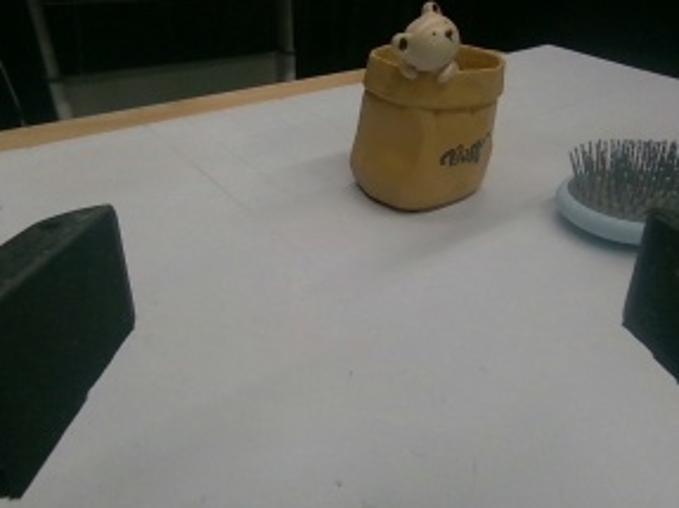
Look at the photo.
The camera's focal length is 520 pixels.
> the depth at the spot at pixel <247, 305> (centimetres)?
22.1cm.
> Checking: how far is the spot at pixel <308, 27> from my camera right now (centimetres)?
215.4cm.
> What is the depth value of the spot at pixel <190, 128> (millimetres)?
393mm.
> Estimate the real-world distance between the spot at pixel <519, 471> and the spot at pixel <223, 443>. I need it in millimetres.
94mm.
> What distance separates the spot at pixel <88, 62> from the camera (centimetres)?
151.4cm.
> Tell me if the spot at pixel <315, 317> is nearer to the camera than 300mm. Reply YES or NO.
YES.
